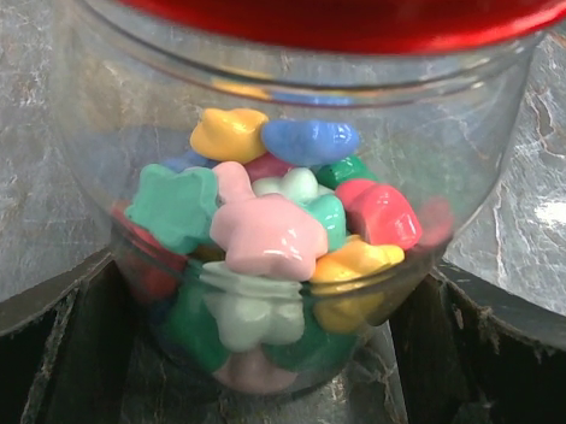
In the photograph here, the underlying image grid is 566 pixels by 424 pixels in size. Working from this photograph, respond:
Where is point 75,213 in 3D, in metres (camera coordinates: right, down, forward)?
(-0.071, 0.001, 0.159)

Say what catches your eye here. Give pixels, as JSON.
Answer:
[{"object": "clear jar", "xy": [121, 121]}]

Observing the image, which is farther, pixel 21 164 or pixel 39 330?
pixel 21 164

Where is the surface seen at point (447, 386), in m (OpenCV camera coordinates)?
(0.033, 0.035, 0.097)

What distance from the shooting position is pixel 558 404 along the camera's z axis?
60mm

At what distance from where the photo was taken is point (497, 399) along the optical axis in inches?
2.99

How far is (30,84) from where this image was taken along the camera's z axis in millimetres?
187

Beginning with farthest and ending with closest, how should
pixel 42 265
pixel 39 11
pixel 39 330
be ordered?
pixel 39 11 → pixel 42 265 → pixel 39 330

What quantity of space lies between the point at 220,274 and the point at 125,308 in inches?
1.62

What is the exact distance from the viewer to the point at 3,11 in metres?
0.21

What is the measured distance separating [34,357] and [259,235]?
0.04 meters

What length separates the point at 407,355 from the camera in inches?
4.88

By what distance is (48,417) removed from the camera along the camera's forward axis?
0.263 feet

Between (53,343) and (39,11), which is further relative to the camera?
(39,11)

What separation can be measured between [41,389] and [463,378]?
0.241ft

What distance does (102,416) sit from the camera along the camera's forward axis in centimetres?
10.6

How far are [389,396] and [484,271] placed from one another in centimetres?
5.5

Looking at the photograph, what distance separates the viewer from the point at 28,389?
7.3 centimetres
